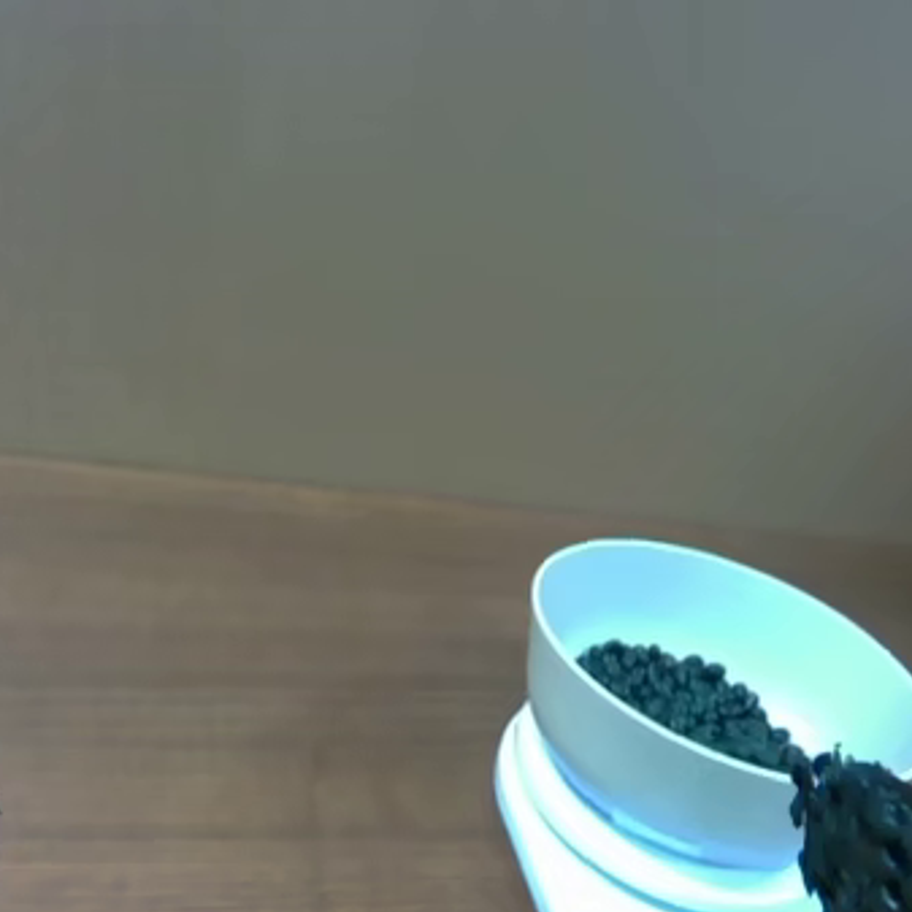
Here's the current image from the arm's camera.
Looking through the gripper camera, what's the vertical distance between the gripper's aim line and the scale located at (645, 910)?
[A] 21.3 centimetres up [B] 21.3 centimetres down
[B]
Determine whether the bowl located at (626, 591) is within 76 centimetres of the end-effector fingertips.
[A] Yes [B] No
[A]
How far sideways must you move the gripper to be aligned with the scale located at (645, 910)?
[A] 8.6 centimetres to the right [B] 8.6 centimetres to the left
[A]
